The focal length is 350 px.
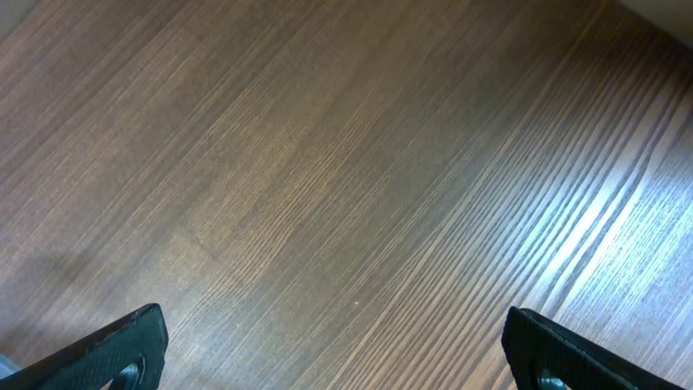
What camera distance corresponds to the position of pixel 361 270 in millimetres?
358

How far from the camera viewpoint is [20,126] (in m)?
0.38

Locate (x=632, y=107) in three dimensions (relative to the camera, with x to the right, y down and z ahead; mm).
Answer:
(315, -93, 379)

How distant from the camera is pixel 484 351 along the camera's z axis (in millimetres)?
347

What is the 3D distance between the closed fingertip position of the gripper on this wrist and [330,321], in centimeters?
27.4

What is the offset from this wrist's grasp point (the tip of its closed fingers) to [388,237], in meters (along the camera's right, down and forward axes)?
(0.046, 0.011, 0.268)

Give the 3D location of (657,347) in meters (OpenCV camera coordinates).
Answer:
(0.313, 0.153, 0.347)

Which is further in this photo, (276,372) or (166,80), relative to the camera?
(166,80)

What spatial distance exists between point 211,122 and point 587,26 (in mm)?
432

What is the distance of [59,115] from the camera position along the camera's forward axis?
38.2 cm

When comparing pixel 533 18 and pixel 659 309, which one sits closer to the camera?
pixel 659 309

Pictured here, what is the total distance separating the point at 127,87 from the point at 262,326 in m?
0.30

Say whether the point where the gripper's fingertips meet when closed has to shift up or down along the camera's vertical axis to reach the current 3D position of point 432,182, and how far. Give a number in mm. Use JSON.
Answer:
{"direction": "up", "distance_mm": 47}

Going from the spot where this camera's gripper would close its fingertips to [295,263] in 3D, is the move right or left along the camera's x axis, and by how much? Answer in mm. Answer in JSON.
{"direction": "left", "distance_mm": 49}

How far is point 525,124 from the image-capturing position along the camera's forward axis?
1.236 feet

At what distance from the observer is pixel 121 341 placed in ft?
0.24

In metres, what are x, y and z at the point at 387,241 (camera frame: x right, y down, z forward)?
(0.045, 0.049, 0.362)

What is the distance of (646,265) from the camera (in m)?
0.36

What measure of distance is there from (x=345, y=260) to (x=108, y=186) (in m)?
0.26

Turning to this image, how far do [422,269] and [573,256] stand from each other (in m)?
0.16

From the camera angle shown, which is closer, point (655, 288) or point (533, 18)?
point (655, 288)

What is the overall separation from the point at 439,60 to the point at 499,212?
17.8 cm

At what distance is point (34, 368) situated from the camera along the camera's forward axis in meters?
0.06

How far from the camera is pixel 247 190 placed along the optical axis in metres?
0.37

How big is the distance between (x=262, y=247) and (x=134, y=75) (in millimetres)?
240
